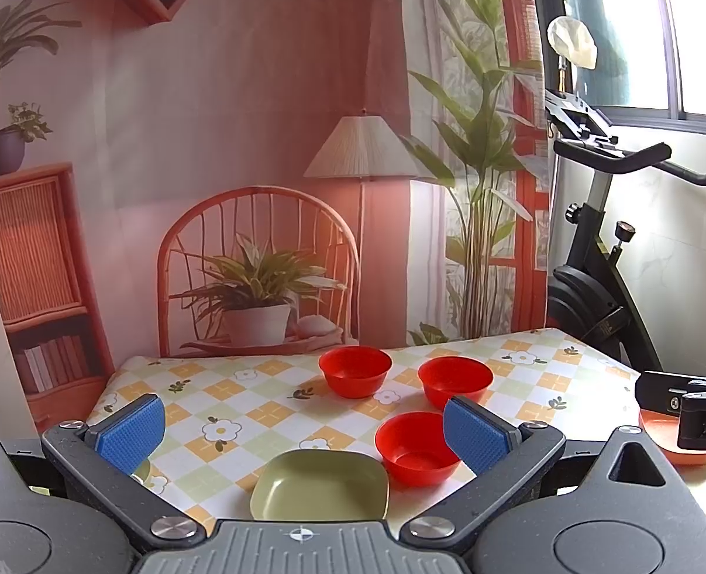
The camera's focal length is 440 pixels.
- distance from camera to the square green plate seen at (319, 488): 481 mm
- the checked tablecloth seen at (252, 415) distance to camera: 636 mm
- point (517, 174) camera depth: 968 mm
- depth of point (506, 174): 960 mm
- nearer item, point (109, 273) vs point (357, 438): point (357, 438)
- farther one between point (226, 509) and point (58, 39): point (58, 39)
- estimated depth of point (329, 86): 774 mm
